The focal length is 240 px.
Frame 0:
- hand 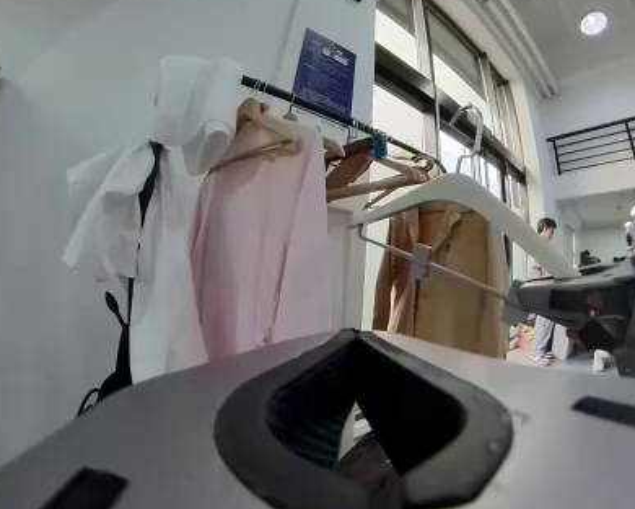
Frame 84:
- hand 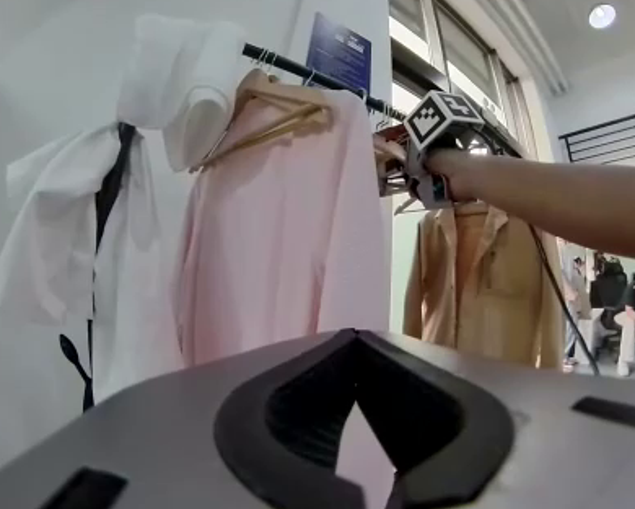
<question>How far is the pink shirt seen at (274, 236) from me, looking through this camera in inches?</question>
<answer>Roughly 11.6in from the viewpoint.</answer>
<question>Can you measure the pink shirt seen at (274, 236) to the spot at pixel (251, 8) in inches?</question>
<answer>roughly 39.9in</answer>
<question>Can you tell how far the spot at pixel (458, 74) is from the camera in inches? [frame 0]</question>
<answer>It's roughly 92.8in from the lens.</answer>
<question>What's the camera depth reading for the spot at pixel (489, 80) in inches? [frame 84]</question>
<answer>97.1in or so.</answer>
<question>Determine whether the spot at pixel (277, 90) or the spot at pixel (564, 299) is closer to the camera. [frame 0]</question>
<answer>The closer one is the spot at pixel (564, 299).</answer>
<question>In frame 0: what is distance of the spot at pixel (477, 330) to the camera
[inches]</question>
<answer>Looks like 27.0in.</answer>
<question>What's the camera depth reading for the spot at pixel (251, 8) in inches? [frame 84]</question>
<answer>About 26.3in.</answer>
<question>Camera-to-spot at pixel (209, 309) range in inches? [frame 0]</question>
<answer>Depth: 22.0in.</answer>
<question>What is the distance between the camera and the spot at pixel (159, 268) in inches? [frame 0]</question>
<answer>Looks like 16.2in.</answer>
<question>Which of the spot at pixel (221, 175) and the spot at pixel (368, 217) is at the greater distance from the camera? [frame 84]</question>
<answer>That's the spot at pixel (221, 175).</answer>
